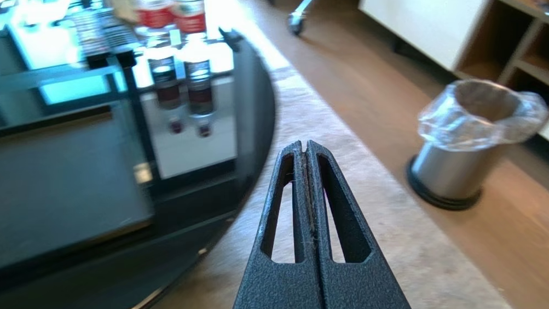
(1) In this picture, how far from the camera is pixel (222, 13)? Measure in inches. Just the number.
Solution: 74.4
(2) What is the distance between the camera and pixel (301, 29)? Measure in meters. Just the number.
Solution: 1.776
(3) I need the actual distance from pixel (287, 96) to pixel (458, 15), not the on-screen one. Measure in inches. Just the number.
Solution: 26.9
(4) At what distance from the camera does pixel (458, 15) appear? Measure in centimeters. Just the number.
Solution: 131.3
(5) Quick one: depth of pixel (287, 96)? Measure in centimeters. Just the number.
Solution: 138.7
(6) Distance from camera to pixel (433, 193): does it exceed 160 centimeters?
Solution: no
